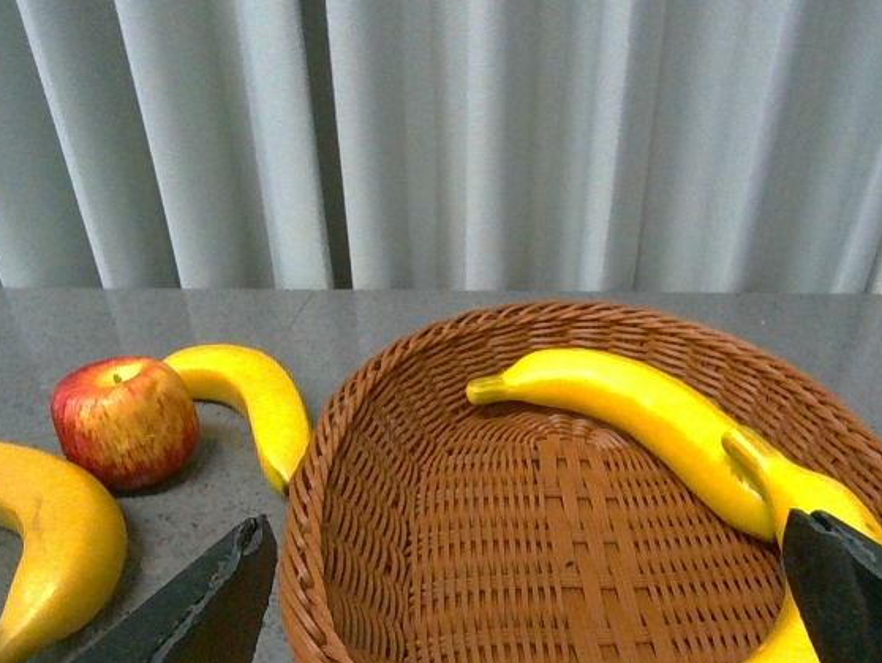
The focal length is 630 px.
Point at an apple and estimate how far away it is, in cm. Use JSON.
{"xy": [122, 410], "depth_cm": 32.8}
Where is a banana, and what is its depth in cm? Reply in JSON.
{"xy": [21, 489], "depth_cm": 29.5}
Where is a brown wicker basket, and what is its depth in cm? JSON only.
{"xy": [506, 584], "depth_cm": 28.0}
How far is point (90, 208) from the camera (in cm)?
59.2
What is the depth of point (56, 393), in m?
0.341
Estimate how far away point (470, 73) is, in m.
0.535
